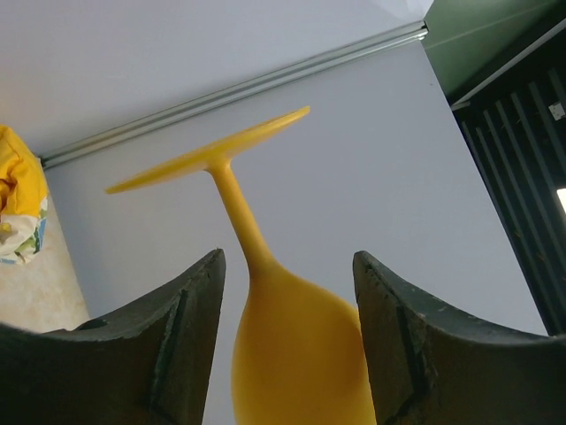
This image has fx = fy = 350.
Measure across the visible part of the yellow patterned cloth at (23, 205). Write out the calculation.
True size ~ 20.6 cm
Endpoints: (23, 143), (23, 263)
Size in the image = 263 - 143 = 120 px
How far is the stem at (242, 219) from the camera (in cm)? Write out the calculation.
True size ~ 4.3 cm
Endpoints: (219, 162), (264, 271)
Size in the image = sqrt((264 - 219)**2 + (271 - 162)**2) = 118 px
Depth = focal length * true size / size in the image = 350 * 4.3 / 118 = 12.8 cm
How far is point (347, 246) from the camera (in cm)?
80.2
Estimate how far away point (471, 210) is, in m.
0.814
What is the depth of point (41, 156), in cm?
79.0
